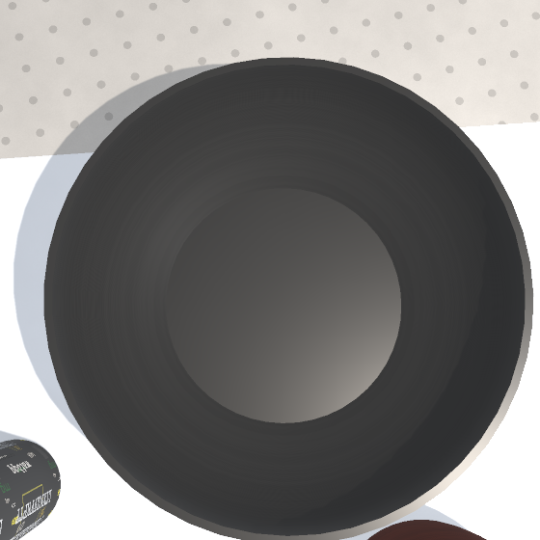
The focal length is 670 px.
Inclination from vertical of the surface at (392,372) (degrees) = 50 degrees
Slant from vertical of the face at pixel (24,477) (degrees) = 0 degrees
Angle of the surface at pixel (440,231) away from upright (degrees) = 38 degrees
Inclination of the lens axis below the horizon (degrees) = 82 degrees
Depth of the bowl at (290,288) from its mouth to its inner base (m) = 0.076 metres
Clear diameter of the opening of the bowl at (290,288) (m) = 0.236 metres
